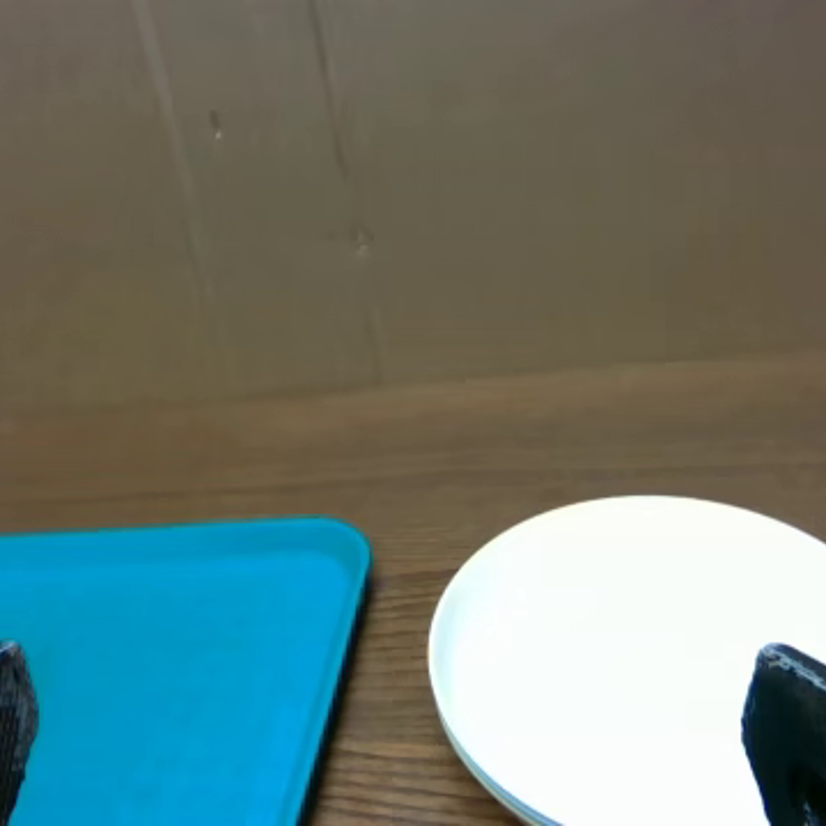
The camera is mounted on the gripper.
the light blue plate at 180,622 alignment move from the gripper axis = left 4.5 inches, then down 8.0 inches
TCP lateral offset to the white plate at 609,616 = right 4.0 inches
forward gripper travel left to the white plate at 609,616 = 8.0 inches
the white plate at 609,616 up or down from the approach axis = down
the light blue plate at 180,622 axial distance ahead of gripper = 9.8 inches
